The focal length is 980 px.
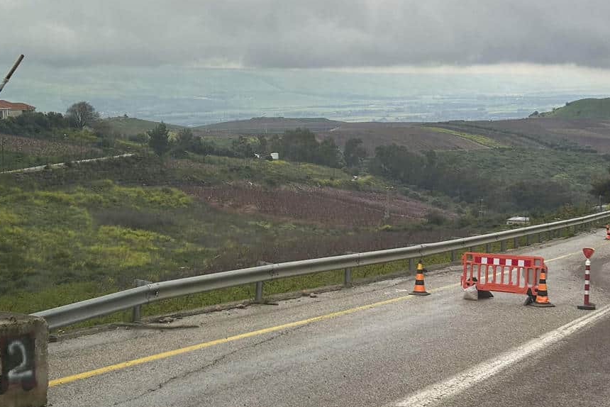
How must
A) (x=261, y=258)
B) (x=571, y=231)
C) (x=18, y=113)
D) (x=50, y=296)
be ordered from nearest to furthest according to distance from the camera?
(x=50, y=296) → (x=261, y=258) → (x=571, y=231) → (x=18, y=113)

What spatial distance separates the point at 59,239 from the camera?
37.9m

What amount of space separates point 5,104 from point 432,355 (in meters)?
50.3

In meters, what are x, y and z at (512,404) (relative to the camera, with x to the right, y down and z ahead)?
(1.87, 1.83, 9.00)

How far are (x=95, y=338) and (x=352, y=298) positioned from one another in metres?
6.55

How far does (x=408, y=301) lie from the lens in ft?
56.8

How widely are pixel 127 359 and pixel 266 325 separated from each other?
3380 millimetres

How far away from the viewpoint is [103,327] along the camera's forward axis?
42.8ft

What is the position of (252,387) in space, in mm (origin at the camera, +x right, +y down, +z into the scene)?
(-512, 1781, 9367)

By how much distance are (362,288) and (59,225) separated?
77.1 feet

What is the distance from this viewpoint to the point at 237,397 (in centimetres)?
891

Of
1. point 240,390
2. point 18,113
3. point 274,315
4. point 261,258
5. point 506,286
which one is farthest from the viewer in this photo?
point 18,113

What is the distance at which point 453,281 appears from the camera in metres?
21.6

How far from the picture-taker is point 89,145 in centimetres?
6118

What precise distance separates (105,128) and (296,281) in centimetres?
5108

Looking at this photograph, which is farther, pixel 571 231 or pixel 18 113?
pixel 18 113

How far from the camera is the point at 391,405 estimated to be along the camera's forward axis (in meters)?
8.76

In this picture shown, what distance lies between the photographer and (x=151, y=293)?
1343 cm

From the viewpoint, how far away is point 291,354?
11.3 meters

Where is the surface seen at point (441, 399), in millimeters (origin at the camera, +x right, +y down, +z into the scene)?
(1250, 1811, 9079)

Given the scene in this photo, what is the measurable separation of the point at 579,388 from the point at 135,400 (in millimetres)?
4379

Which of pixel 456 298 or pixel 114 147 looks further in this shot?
pixel 114 147
